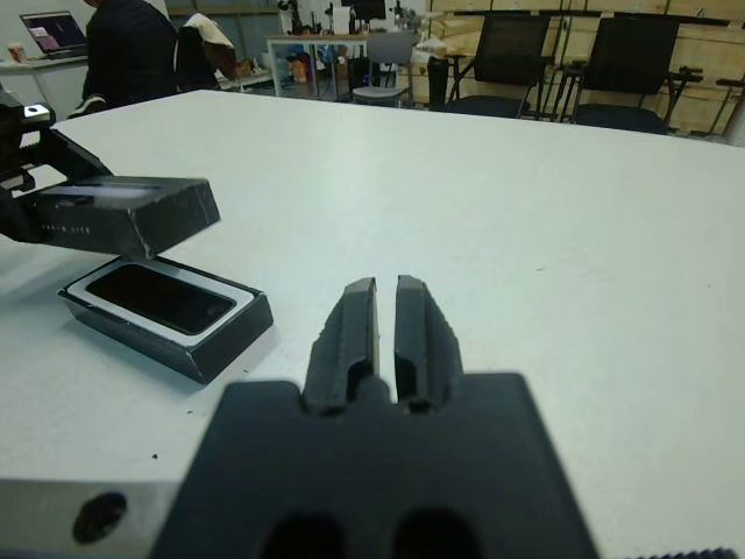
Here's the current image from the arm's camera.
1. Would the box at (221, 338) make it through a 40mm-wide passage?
no
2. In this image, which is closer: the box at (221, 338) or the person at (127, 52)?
the box
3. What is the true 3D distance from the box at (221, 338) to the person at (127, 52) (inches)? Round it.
74in
